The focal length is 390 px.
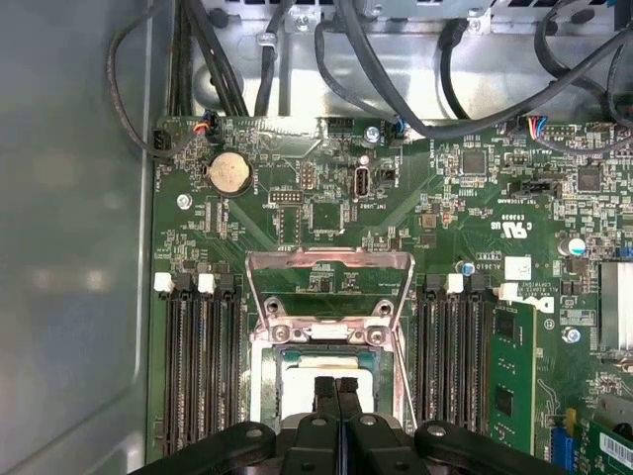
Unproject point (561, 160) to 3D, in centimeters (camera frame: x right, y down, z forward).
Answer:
(12.5, -4.1, 19.6)

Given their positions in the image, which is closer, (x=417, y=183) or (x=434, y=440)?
(x=434, y=440)

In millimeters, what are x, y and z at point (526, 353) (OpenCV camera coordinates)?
(89, 47, 163)

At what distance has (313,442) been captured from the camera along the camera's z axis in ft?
0.325

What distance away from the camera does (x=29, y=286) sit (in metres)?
0.118

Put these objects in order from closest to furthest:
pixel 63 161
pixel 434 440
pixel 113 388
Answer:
pixel 434 440 < pixel 63 161 < pixel 113 388

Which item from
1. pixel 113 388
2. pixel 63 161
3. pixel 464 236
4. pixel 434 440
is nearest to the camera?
pixel 434 440

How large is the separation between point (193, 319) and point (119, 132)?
93mm

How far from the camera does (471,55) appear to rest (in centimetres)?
21.3

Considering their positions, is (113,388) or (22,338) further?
(113,388)

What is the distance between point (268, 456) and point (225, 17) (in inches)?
8.52

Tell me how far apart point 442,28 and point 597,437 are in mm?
210

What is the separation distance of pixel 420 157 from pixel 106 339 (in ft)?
0.550

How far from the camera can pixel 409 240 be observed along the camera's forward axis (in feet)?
0.644

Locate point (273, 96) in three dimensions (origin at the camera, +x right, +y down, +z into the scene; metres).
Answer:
(-0.022, -0.080, 0.216)

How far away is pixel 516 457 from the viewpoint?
0.093 meters

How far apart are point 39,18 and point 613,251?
10.09 inches

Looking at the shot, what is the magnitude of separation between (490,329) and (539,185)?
0.240 ft

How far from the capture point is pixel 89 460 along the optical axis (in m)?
0.153

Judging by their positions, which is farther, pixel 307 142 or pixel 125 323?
pixel 307 142

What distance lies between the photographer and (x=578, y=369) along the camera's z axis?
0.631 ft

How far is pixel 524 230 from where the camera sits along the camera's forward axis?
0.641 ft

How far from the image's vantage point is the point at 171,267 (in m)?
0.198
